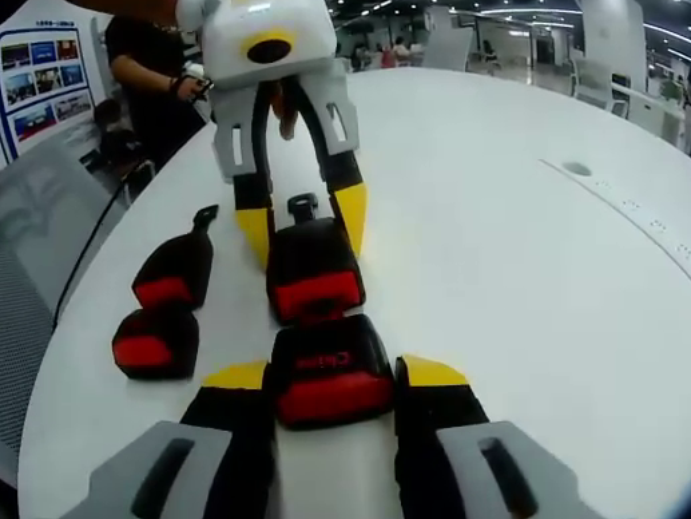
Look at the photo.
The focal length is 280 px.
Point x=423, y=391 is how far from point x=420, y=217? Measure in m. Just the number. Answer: 0.159
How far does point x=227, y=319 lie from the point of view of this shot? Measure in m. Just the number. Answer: 0.168
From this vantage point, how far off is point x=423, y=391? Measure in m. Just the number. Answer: 0.083
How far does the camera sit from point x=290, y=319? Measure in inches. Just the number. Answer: 5.8
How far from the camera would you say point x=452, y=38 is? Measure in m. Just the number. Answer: 1.122
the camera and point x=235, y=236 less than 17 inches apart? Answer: Yes
